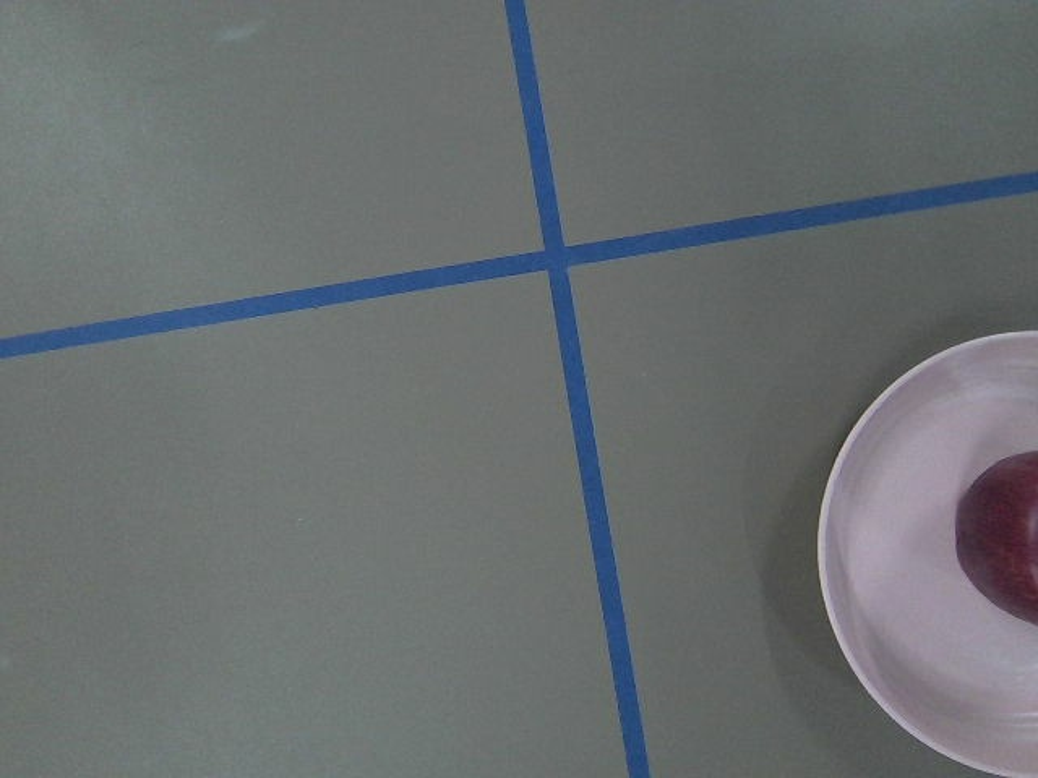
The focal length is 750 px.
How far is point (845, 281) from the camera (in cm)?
36.9
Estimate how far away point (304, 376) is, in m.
0.374
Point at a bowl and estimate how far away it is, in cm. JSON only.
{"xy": [949, 663], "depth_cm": 35.1}
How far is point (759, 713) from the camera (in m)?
0.361
